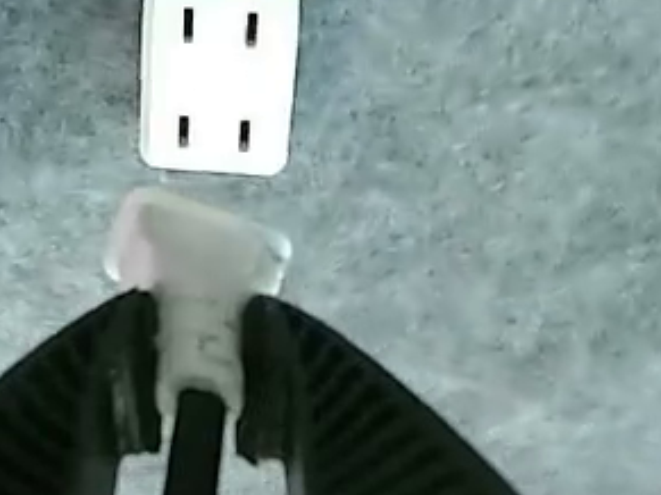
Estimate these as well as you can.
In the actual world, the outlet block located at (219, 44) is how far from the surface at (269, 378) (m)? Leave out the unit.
0.094
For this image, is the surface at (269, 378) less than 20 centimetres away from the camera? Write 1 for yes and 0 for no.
1
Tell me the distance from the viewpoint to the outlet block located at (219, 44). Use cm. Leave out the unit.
19.4
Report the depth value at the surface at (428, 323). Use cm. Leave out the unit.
27.2
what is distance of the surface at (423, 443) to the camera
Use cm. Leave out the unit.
10.3
